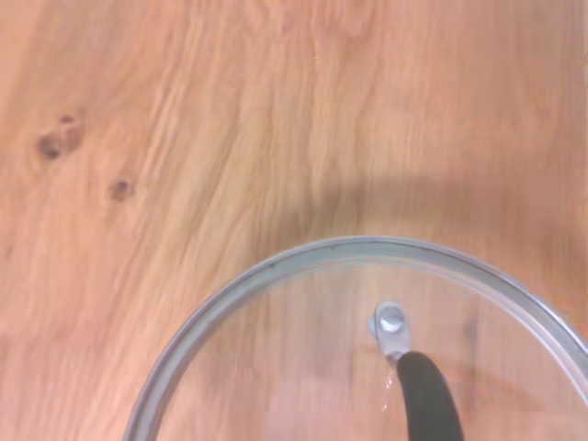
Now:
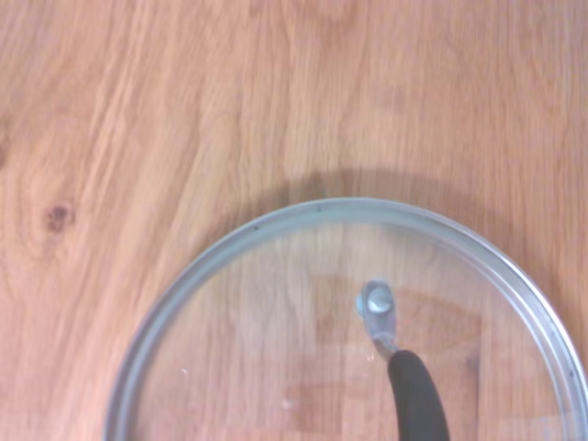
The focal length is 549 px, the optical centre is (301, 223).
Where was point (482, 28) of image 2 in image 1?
[481, 45]
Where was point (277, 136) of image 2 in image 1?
[302, 129]
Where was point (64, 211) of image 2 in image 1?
[126, 185]
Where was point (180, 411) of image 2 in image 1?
[214, 353]
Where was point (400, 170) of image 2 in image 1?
[408, 160]
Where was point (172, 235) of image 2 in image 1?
[212, 207]
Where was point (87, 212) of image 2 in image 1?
[144, 186]
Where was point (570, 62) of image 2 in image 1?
[560, 73]
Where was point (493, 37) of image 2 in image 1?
[491, 52]
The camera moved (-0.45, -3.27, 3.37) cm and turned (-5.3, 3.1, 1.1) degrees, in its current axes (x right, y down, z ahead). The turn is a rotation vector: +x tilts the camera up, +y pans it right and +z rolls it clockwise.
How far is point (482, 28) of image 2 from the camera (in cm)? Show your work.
Same point in image 1: (481, 45)
Lens distortion: small
Without the rotation = (481, 45) rotated by (5.3, -3.1, -1.1) degrees = (450, -13)
Shift in y = -13 - 28 = -41 px
Pixels from centre = -13 - 223 = -236 px
Depth = (focal length * move down - pixels from centre * move ahead) / shift = (549 * (-3.27) - (-236) * 3.37) / (-41) = (-1795.23 - (-795.32)) / (-41) = -999.91 / (-41) = 24.4 cm
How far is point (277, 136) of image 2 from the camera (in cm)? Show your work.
Same point in image 1: (302, 129)
Lens distortion: small
Without the rotation = (302, 129) rotated by (5.3, -3.1, -1.1) degrees = (270, 76)
Shift in y = 76 - 136 = -60 px
Pixels from centre = 76 - 223 = -147 px
Depth = (focal length * move down - pixels from centre * move ahead) / shift = (549 * (-3.27) - (-147) * 3.37) / (-60) = (-1795.23 - (-495.39)) / (-60) = -1299.84 / (-60) = 21.7 cm
